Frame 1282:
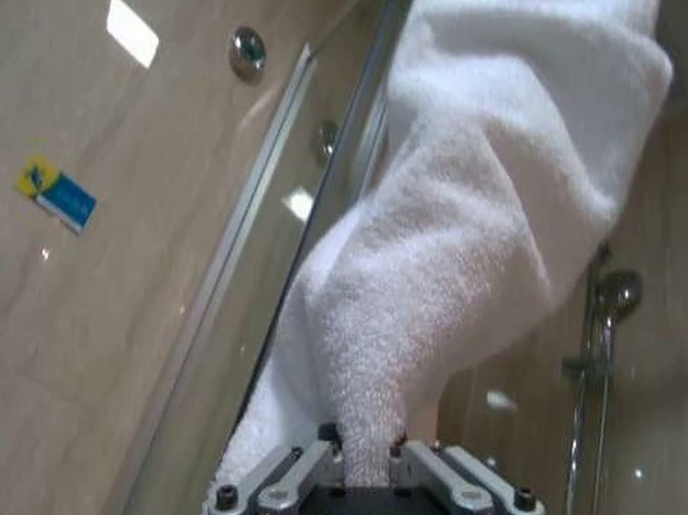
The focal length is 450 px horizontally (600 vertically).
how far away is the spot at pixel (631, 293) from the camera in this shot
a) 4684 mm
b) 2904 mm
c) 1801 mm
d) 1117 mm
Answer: d) 1117 mm
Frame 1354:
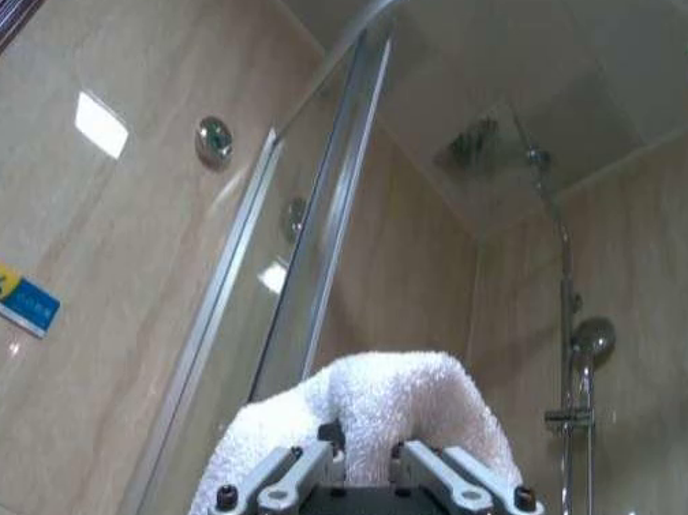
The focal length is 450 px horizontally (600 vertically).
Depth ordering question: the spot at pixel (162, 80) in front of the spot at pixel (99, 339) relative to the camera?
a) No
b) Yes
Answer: a) No
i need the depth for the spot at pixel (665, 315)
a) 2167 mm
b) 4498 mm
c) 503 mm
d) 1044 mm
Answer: d) 1044 mm
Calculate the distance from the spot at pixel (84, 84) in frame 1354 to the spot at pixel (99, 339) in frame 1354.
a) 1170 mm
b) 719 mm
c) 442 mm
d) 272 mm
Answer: c) 442 mm
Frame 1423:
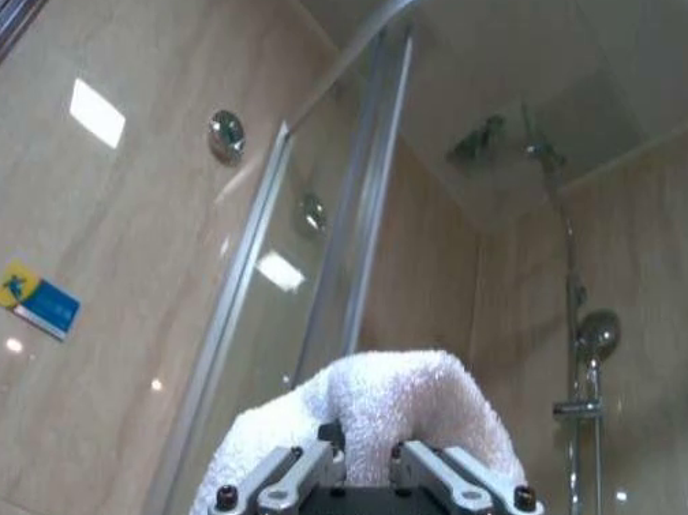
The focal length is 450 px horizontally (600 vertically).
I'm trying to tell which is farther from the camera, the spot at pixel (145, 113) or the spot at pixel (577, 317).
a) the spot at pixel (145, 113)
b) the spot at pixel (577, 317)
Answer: b) the spot at pixel (577, 317)
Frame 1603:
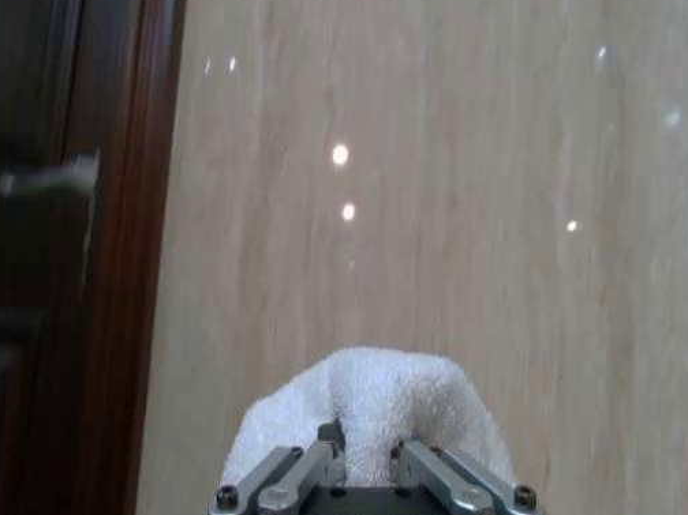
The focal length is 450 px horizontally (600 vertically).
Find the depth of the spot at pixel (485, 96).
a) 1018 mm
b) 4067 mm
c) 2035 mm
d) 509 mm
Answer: d) 509 mm
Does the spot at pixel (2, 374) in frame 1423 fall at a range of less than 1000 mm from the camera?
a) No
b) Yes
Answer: b) Yes
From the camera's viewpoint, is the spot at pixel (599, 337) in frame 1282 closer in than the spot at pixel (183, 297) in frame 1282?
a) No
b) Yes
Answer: a) No
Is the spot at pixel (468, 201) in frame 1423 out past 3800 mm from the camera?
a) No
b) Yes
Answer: a) No
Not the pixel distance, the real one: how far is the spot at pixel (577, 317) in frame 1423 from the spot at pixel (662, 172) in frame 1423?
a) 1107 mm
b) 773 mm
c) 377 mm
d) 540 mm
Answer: c) 377 mm
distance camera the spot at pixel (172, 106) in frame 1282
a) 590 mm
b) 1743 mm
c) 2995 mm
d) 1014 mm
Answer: d) 1014 mm
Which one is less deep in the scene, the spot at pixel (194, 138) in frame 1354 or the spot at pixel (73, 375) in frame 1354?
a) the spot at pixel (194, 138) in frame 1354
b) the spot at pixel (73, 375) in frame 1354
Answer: b) the spot at pixel (73, 375) in frame 1354
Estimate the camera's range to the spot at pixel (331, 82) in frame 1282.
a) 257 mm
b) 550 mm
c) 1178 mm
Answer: c) 1178 mm
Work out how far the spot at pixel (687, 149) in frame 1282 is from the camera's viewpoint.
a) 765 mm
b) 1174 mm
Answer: b) 1174 mm
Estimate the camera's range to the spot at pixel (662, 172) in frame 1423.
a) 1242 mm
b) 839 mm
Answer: a) 1242 mm
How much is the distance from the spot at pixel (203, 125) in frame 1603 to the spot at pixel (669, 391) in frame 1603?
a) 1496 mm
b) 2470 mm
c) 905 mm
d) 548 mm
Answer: d) 548 mm
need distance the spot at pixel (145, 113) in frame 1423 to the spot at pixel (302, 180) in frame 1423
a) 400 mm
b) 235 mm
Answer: a) 400 mm
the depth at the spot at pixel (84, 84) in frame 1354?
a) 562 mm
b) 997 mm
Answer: b) 997 mm
